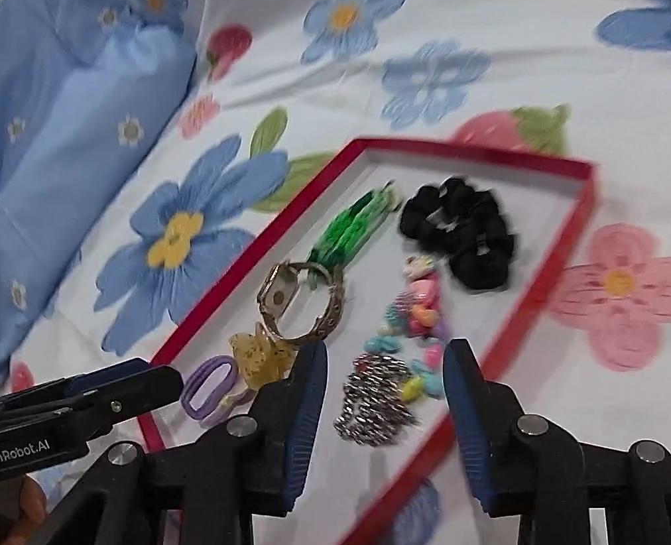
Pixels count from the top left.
Who's farther from the camera here, point (565,451) or point (520,58)? -> point (520,58)
Point (614,267) nearer to the lens than point (144,163)? (Y/N) -> Y
Point (114,56): more than 300 mm from the lens or not? (Y/N) -> Y
Report the depth value at point (380,501). Use millimeters. No need to be exact. Number only. -> 137
Depth reading at point (579,321)? Use millimeters. No need to be exact. Number only. -> 161
In the actual world, point (114,56) is how far from point (565,451)? Use millimeters. No need to be exact. Number only. -> 765
